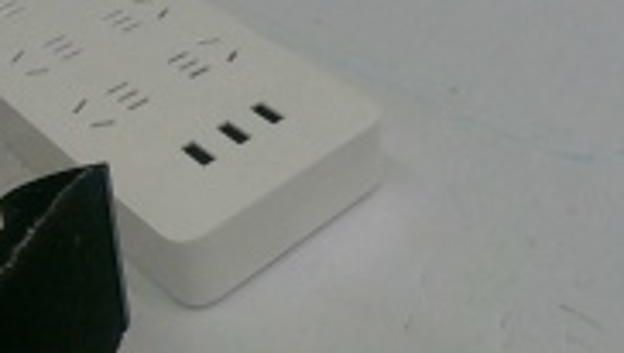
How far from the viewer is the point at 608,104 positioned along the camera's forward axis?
0.293 m

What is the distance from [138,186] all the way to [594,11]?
0.231 meters

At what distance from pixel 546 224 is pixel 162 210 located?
125 mm

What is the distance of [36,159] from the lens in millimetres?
262

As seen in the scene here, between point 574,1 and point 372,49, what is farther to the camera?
point 574,1

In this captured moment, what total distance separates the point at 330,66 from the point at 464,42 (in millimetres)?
60

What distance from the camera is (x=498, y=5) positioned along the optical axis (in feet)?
1.152

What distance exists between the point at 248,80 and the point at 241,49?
0.064ft

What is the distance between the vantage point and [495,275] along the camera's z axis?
23.0 centimetres

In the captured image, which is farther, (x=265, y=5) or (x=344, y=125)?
(x=265, y=5)

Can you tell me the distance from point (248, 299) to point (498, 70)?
0.153 m

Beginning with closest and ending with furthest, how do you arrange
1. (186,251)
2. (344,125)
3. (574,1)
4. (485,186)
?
1. (186,251)
2. (344,125)
3. (485,186)
4. (574,1)

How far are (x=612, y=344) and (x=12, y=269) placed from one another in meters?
0.180

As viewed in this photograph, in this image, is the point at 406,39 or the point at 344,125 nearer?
the point at 344,125

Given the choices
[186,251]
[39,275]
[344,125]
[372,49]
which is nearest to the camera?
[39,275]

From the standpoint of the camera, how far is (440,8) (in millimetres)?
351

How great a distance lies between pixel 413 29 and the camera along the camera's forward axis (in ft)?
1.109

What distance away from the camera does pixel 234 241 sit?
0.710 ft

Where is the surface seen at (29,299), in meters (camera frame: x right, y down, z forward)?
(-0.031, 0.014, 0.083)

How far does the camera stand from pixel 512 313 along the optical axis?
0.219 metres

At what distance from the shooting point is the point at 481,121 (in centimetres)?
28.7

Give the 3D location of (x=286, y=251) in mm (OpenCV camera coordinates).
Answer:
(-8, 25, 240)

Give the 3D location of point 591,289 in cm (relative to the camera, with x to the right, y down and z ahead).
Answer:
(8.7, 3.5, 22.5)
